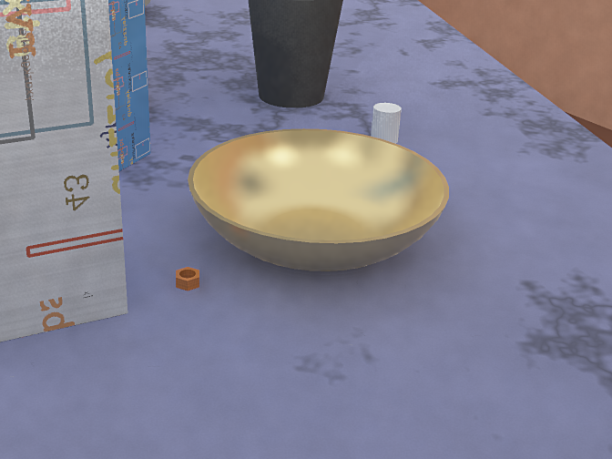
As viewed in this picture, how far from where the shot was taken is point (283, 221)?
0.534 m

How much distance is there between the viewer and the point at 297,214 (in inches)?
21.40

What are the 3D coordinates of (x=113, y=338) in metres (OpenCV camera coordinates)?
(-0.096, 0.054, 0.428)

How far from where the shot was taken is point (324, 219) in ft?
1.769

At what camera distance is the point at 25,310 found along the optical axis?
0.417m

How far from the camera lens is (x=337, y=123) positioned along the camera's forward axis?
0.691m

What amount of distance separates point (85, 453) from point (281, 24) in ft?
1.357

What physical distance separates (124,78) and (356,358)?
10.41 inches

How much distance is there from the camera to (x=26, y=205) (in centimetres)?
39.3

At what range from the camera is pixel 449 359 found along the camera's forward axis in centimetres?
42.7

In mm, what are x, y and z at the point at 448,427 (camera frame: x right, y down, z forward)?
(63, 88, 384)

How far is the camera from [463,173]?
619mm

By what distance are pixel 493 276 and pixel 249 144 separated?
17.6 centimetres

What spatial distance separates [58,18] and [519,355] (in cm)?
27.0

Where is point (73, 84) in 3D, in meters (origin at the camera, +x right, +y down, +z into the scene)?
(-0.103, -0.064, 0.377)

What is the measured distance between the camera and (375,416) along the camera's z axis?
387 millimetres

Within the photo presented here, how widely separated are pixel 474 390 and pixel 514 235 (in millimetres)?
161

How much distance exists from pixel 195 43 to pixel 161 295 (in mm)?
458
